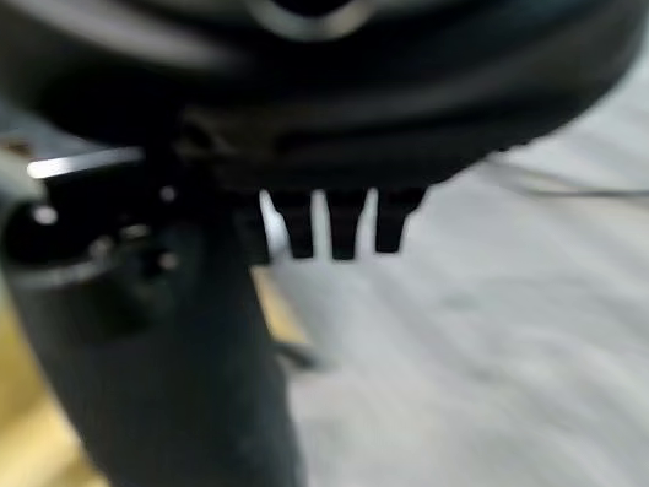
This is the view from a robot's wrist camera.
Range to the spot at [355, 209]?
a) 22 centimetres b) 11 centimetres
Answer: b
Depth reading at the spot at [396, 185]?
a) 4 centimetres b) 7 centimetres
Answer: b
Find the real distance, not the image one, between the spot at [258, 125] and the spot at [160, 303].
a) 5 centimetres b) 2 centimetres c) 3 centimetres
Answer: c
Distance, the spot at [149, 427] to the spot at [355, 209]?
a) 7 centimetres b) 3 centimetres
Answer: a
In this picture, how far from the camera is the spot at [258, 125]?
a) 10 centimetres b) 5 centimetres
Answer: b
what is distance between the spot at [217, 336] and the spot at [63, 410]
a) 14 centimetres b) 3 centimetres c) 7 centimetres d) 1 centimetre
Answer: b
